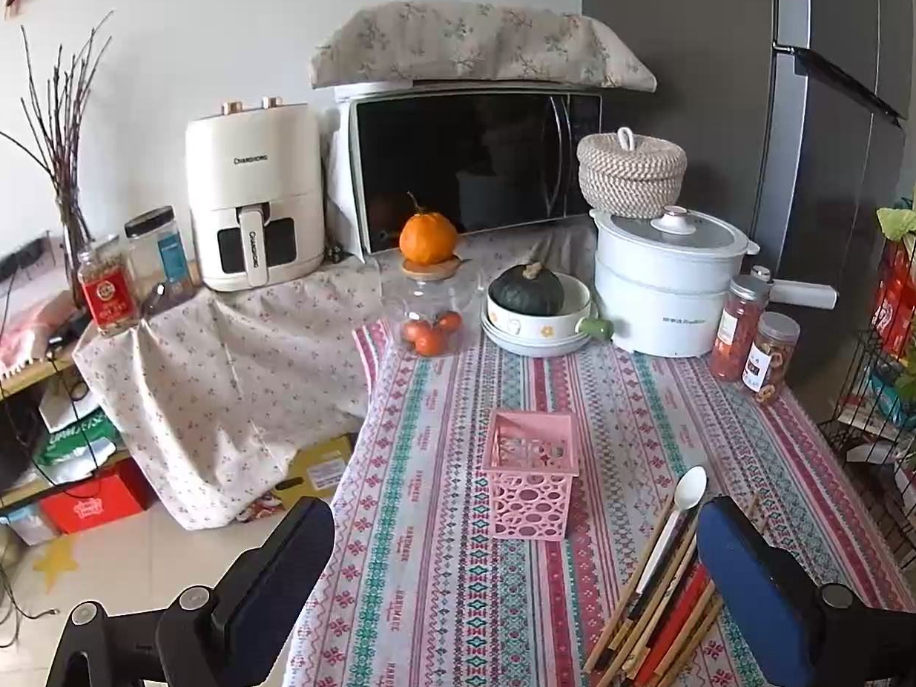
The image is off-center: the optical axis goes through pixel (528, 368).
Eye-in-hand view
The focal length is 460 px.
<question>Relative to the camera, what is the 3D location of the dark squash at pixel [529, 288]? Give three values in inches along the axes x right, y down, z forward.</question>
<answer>(0.6, -4.6, 24.8)</answer>
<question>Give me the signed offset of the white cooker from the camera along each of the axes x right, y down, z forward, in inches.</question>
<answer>(7.5, -5.1, 22.7)</answer>
